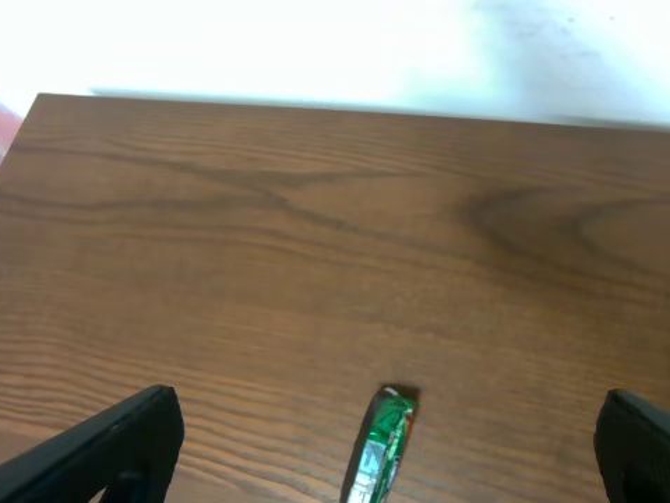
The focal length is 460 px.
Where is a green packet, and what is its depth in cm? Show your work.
Pixel: (381, 450)
Opposite edges: (357, 440), (402, 454)
Span in pixels = sqrt((402 - 357)^2 + (454 - 440)^2) = 47 px
True span ≈ 3.5 cm
Depth = focal length * true span / span in pixels = 460 * 3.5 / 47 = 34.3 cm
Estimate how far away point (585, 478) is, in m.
0.317
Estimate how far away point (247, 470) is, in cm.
35.2
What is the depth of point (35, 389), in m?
0.402
